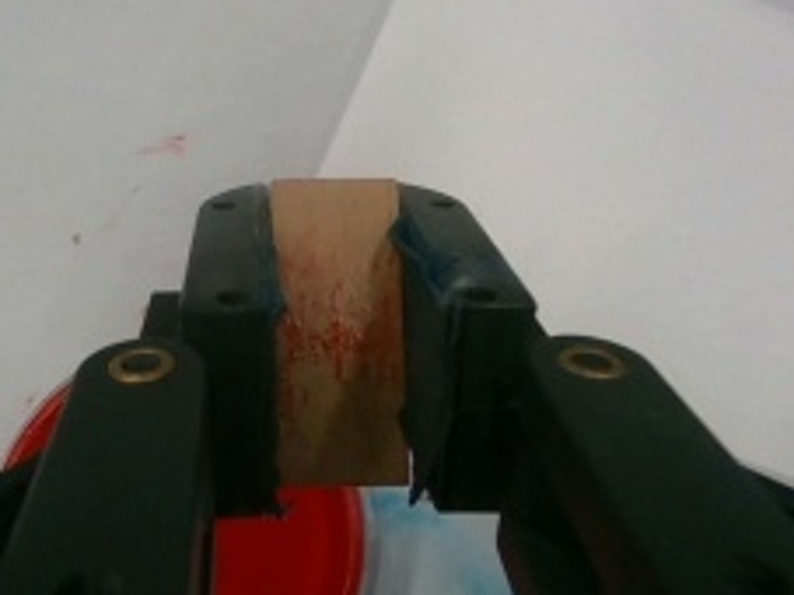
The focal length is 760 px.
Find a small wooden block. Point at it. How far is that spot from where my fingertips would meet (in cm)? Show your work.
Where the fingertips would meet: at (320, 268), depth ≈ 10.8 cm
Small wooden block: at (341, 341), depth ≈ 10.3 cm
Forward = object depth − fingertip depth = 10.3 − 10.8 = -0.5 cm
Right of the fingertips ≈ 0.3 cm
Down from the fingertips ≈ 1.0 cm
Total distance = √(forward² + right² + down²) = √((-0.5)² + 0.3² + 1.0²) = 1.2 cm
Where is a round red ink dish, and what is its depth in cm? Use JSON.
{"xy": [288, 561], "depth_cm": 14.4}
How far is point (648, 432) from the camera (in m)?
0.069
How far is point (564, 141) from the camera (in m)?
0.173
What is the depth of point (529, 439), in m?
0.078
